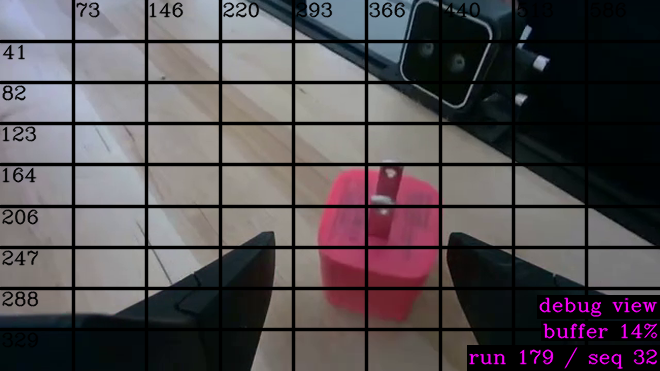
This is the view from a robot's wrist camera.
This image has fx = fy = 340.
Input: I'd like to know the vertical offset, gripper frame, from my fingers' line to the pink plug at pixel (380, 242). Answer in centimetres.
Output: 0.5 cm up
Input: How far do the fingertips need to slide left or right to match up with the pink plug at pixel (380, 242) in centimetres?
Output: 0.5 cm right
